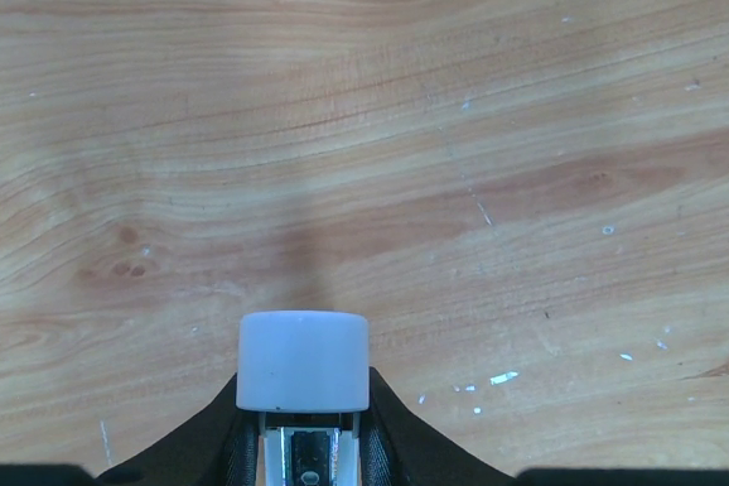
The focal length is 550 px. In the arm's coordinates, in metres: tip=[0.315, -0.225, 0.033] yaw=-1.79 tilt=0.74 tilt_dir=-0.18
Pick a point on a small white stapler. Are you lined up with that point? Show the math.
Small white stapler: at (303, 360)
Going straight down, the gripper lands at: (311, 376)
Offset right in the picture ~ 0.000 m
Offset up in the picture ~ 0.013 m
Picture right, in the arm's axes = (cos(yaw), sin(yaw)) = (cos(-1.79), sin(-1.79)) = (-0.217, -0.976)
Picture up, in the arm's axes = (-sin(yaw), cos(yaw)) = (0.976, -0.217)
Move = offset right * picture right + offset up * picture up = 0.000 * (-0.217, -0.976) + 0.013 * (0.976, -0.217) = (0.013, -0.003) m
Goal = tip + move = (0.315, -0.225) + (0.013, -0.003) = (0.328, -0.228) m
Length of the move = sqrt(0.013**2 + (-0.003)**2) = 0.013 m
Lined up (within 0.02 m)? 0.013 < 0.02, so yes
